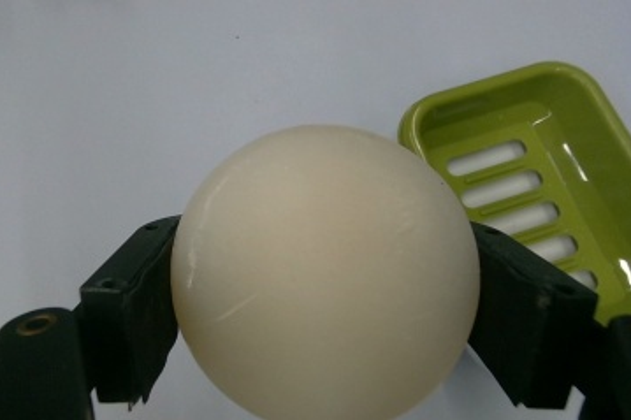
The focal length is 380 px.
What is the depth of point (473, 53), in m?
0.220
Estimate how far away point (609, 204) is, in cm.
17.1
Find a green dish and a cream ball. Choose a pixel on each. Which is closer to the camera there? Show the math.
Green dish: pixel (522, 136), depth ~ 19.0 cm
Cream ball: pixel (326, 267), depth ~ 7.3 cm
Comparison: 7.3 < 19.0
Closer: cream ball
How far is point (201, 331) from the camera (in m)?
0.077
